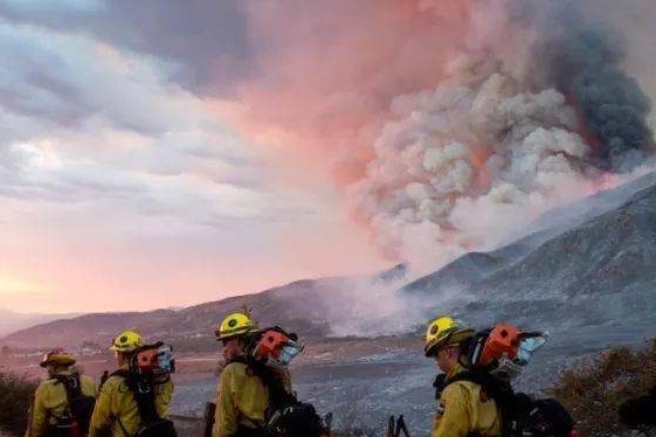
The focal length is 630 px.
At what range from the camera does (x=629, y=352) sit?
1303 cm

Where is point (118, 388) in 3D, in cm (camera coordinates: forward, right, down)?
(600, -184, 156)

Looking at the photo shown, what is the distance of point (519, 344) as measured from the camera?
395cm

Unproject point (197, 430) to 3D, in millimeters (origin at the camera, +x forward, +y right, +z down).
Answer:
(11792, -2320, 3890)

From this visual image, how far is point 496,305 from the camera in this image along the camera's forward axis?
2889 inches

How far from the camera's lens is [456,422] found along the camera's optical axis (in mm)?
3696

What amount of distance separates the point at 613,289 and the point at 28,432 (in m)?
72.5

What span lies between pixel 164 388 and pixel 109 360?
71025 millimetres

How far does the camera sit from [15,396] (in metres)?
21.1

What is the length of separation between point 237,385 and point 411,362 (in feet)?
154

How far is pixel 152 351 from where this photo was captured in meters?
6.02

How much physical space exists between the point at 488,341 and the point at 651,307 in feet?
200

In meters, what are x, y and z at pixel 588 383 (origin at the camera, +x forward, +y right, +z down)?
(13.16, 5.81, 3.69)

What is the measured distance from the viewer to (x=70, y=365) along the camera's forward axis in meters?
6.87

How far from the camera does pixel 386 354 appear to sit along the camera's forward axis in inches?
2282

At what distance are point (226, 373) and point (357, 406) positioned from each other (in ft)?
99.1

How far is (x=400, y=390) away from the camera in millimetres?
36361

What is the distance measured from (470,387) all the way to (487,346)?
28 centimetres
